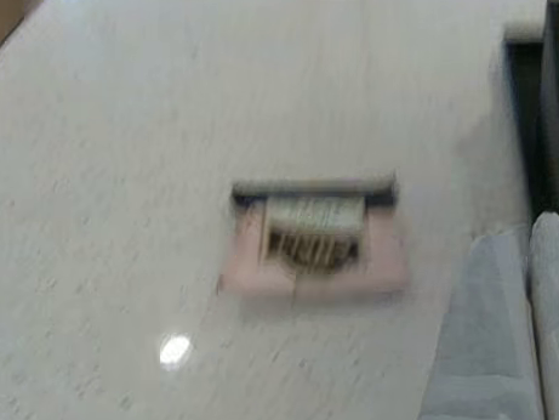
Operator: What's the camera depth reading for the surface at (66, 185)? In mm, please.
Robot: 487 mm
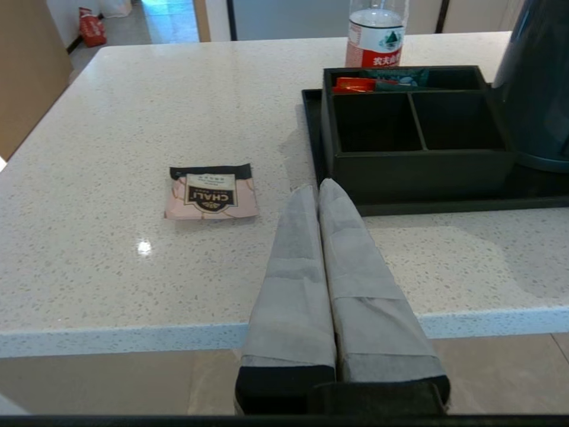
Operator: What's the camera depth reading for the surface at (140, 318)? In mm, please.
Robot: 300 mm
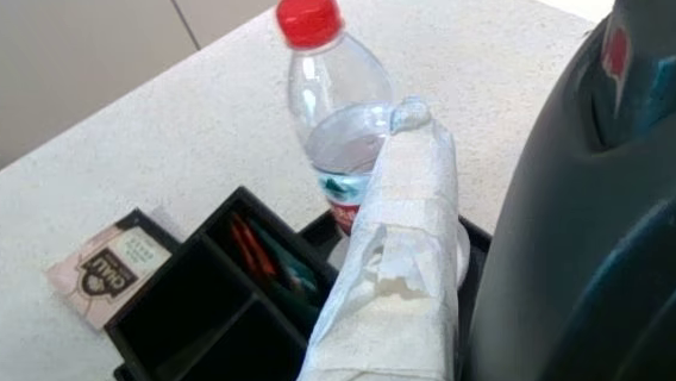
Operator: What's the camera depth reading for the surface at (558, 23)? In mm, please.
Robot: 666 mm
